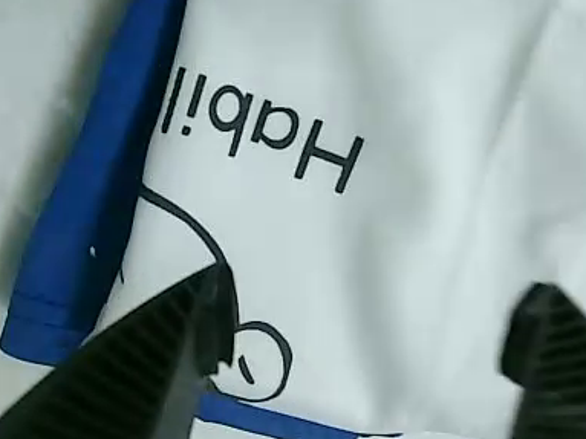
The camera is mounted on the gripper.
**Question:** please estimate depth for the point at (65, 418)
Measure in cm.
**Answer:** around 9.2 centimetres

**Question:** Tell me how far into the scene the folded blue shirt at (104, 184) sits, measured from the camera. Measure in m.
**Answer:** around 0.206 metres

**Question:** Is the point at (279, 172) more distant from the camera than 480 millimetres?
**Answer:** no

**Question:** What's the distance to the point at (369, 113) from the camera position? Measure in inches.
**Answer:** around 7.7 inches

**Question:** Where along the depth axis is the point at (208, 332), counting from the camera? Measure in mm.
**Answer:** around 122 millimetres

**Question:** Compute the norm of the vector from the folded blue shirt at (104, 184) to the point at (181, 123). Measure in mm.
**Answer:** around 32 millimetres

